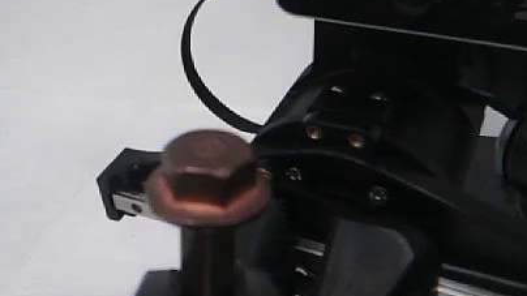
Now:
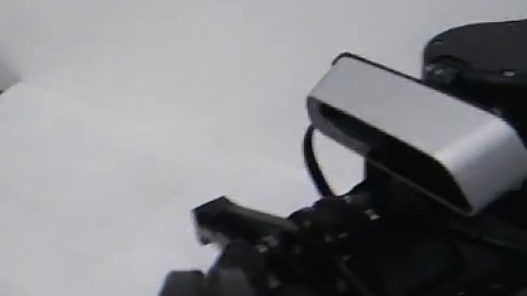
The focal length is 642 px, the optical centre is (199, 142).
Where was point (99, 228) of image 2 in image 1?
[32, 217]
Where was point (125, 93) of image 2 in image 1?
[35, 71]
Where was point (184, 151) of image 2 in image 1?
[109, 119]
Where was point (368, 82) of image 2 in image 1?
moved
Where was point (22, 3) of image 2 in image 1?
out of view
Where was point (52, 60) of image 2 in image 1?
out of view
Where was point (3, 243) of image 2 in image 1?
out of view
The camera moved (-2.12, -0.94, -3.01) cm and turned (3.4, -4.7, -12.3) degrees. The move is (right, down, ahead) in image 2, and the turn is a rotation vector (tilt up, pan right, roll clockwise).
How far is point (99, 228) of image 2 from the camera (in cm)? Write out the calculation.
In image 1: (32, 217)
Lens distortion: small
Corrected for the turn = (32, 217) rotated by (-3.4, 4.7, 12.3) degrees = (70, 222)
Shift in x = 70 - 99 = -29 px
Pixels from centre = 70 - 199 = -129 px
Depth = (focal length × move right - pixels from centre × move ahead) / shift = (642 × (-2.12) - (-129) × (-3.01)) / (-29) = (-1361.04 - 388.29) / (-29) = -1749.33 / (-29) = 60.3 cm
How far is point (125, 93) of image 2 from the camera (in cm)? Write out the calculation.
In image 1: (35, 71)
Lens distortion: small
Corrected for the turn = (35, 71) rotated by (-3.4, 4.7, 12.3) degrees = (105, 83)
Shift in x = 105 - 125 = -20 px
Pixels from centre = 105 - 199 = -94 px
Depth = (focal length × move right - pixels from centre × move ahead) / shift = (642 × (-2.12) - (-94) × (-3.01)) / (-20) = (-1361.04 - 282.94) / (-20) = -1643.98 / (-20) = 82.2 cm
